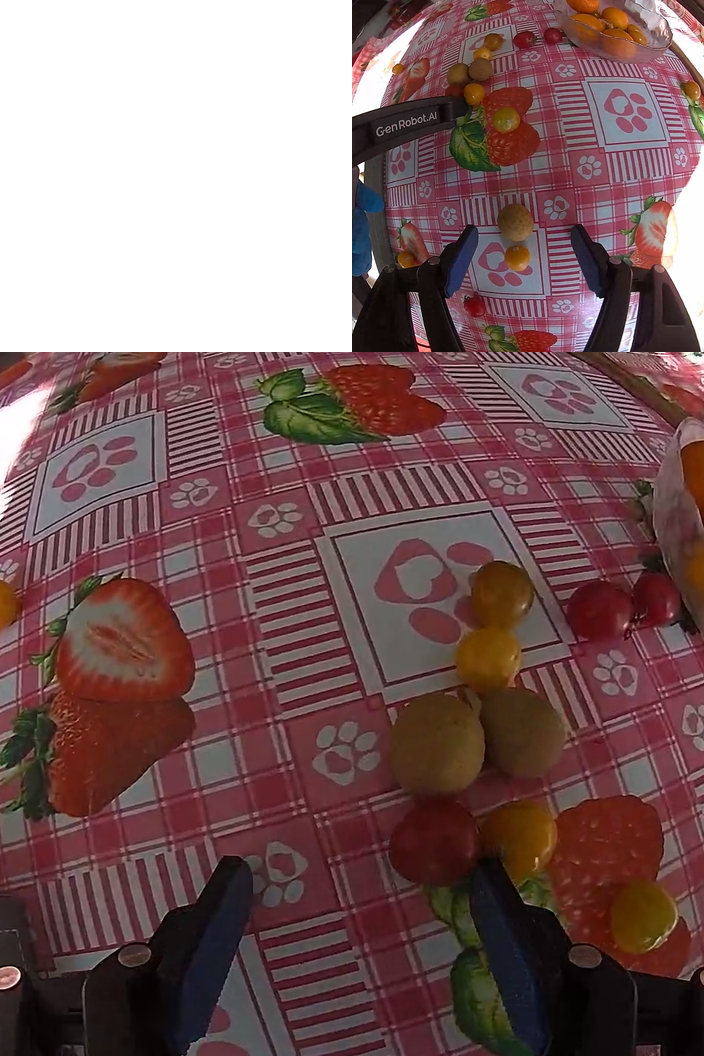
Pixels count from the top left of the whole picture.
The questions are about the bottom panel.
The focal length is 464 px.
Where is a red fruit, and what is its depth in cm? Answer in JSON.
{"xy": [433, 842], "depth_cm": 11.3}
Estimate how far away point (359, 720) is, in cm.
13.7
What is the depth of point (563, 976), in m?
0.07
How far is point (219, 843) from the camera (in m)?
0.13
